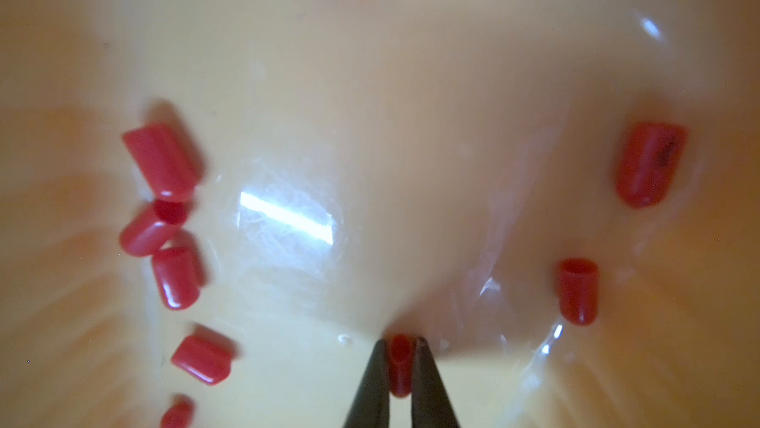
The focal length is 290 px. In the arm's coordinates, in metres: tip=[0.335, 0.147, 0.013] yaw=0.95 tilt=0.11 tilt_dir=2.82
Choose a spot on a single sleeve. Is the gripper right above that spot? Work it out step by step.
Single sleeve: at (400, 381)
Going straight down, the gripper lands at: (400, 357)
Gap right in the image: about 0.001 m
Gap up in the image: about -0.001 m
Image right, in the arm's axes = (cos(yaw), sin(yaw)) = (cos(0.95), sin(0.95)) = (0.582, 0.813)
Image up, in the arm's axes = (-sin(yaw), cos(yaw)) = (-0.813, 0.582)
Move = gap right * image right + gap up * image up = 0.001 * (0.582, 0.813) + (-0.001) * (-0.813, 0.582) = (0.001, 0.000) m
Target = tip + move = (0.335, 0.147) + (0.001, 0.000) = (0.336, 0.147) m
Distance to move = sqrt(0.001^2 + 0.000^2) = 0.001 m
Lined up (within 0.02 m)? 0.001 < 0.02, so yes
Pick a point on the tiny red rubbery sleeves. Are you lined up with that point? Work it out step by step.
Tiny red rubbery sleeves: at (175, 277)
Going straight down, the gripper lands at: (400, 357)
Gap right in the image: about -0.064 m
Gap up in the image: about 0.031 m
Image right, in the arm's axes = (cos(yaw), sin(yaw)) = (cos(0.95), sin(0.95)) = (0.582, 0.813)
Image up, in the arm's axes = (-sin(yaw), cos(yaw)) = (-0.813, 0.582)
Move = gap right * image right + gap up * image up = -0.064 * (0.582, 0.813) + 0.031 * (-0.813, 0.582) = (-0.062, -0.034) m
Target = tip + move = (0.335, 0.147) + (-0.062, -0.034) = (0.273, 0.113) m
Distance to move = sqrt((-0.062)^2 + (-0.034)^2) = 0.071 m
Lined up (within 0.02 m)? 0.071 >= 0.02, so no
